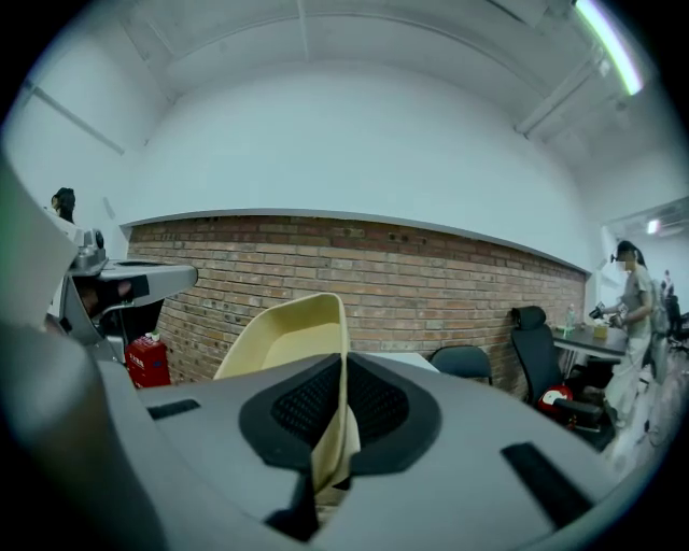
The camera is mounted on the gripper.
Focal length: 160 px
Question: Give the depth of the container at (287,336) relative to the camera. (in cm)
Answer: 17.6 cm

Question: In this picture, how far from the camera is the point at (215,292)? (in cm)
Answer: 79.7 cm

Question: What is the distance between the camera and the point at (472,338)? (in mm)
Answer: 809 mm

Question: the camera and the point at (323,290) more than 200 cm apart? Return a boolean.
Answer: False

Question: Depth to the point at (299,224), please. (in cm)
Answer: 83.1 cm

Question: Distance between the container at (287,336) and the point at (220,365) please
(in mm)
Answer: 1031 mm

